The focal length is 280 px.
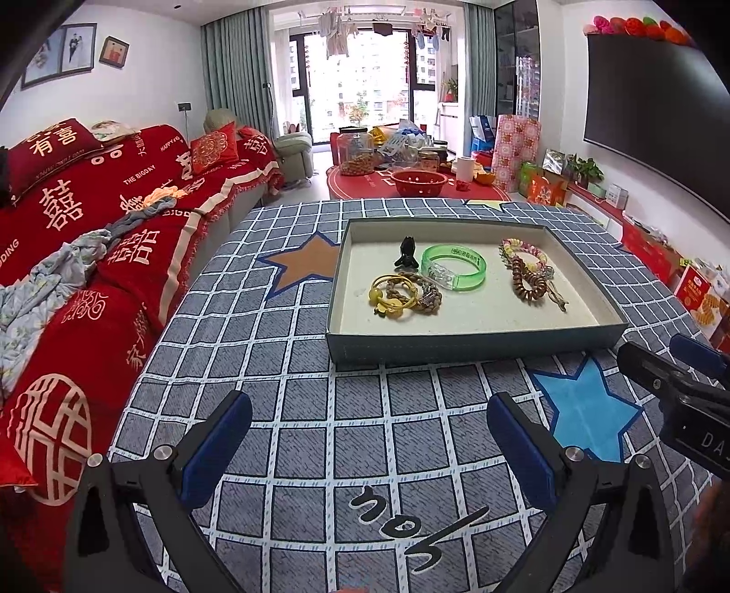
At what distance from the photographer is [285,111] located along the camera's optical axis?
3.258m

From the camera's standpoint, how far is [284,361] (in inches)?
8.97

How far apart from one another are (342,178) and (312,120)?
12.601ft

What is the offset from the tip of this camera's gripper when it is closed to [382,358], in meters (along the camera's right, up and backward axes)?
(0.011, -0.001, -0.085)

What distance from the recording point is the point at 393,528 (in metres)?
0.128

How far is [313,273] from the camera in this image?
12.79 inches

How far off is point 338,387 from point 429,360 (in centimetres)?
7.3

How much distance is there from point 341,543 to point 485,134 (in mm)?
3396

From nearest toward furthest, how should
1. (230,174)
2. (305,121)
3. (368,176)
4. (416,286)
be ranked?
(416,286) < (368,176) < (230,174) < (305,121)

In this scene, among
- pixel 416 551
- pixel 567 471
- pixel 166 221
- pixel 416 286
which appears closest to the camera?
pixel 567 471

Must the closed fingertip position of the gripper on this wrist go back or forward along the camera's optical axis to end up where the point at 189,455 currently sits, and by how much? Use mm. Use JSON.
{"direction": "back", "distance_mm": 69}

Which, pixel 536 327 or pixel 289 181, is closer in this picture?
pixel 536 327

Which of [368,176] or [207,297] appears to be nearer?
[207,297]

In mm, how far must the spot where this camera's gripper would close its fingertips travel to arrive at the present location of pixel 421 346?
84

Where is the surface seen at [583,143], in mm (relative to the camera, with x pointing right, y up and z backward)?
(1919, 1502, -1614)

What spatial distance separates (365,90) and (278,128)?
75.20 inches

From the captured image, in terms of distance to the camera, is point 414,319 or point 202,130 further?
point 202,130

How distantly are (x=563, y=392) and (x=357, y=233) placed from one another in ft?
1.000

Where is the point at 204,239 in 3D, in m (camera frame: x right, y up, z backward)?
(-0.694, 0.310, -1.023)

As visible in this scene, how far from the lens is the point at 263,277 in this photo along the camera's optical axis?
0.327m

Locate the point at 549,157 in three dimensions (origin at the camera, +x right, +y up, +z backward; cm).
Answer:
(174.6, 149.8, -200.0)

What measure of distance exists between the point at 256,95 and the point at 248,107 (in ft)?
0.571

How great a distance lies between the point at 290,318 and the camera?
268 mm

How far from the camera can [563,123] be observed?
69.48 inches

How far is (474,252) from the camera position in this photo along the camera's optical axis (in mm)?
314

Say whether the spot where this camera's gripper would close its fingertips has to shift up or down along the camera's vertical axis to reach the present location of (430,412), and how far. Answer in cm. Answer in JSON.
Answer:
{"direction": "down", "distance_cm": 3.6}

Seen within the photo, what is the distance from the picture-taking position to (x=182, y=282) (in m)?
0.858
